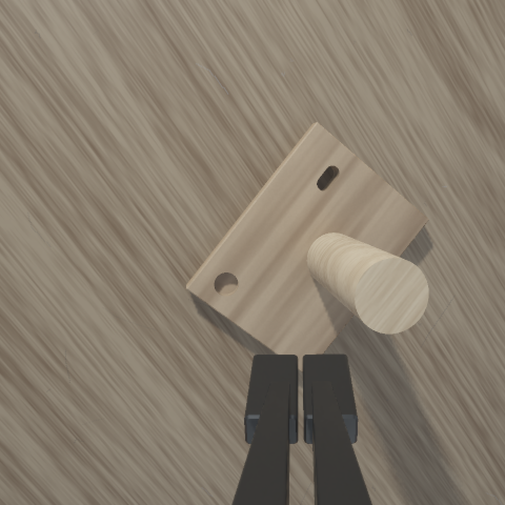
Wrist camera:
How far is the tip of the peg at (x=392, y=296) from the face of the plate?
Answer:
2.6 in
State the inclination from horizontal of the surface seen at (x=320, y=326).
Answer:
0 degrees
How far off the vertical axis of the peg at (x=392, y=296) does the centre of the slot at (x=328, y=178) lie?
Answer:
1.3 in
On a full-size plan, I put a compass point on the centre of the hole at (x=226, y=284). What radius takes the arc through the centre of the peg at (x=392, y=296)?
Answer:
1.8 in
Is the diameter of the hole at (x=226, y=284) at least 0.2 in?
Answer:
Yes
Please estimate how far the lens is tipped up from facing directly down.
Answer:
10 degrees
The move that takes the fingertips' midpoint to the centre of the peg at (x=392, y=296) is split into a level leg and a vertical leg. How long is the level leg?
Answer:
1.3 in
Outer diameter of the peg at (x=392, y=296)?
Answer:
0.9 in
